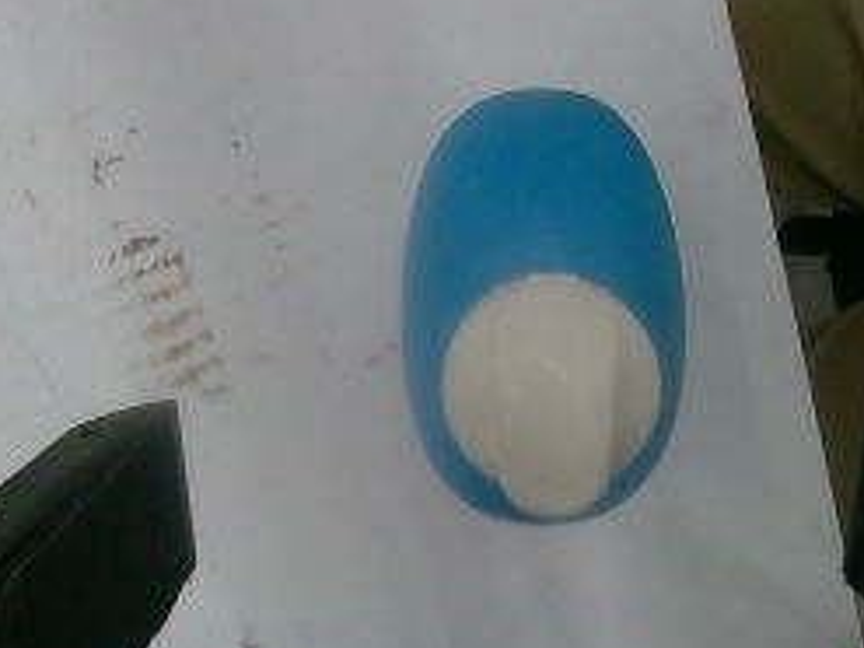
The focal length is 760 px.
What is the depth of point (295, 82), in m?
0.298
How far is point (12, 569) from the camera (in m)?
0.061
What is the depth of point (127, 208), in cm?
31.2
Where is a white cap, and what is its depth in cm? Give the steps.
Position in the image: (550, 380)
Endpoints: (473, 309), (627, 463)
Size in pixels = √((627 − 473)² + (463 − 309)²) = 218 px
True size ≈ 3.4 cm
Distance = focal length × true size / size in pixels = 760 × 3.4 / 218 = 11.9 cm
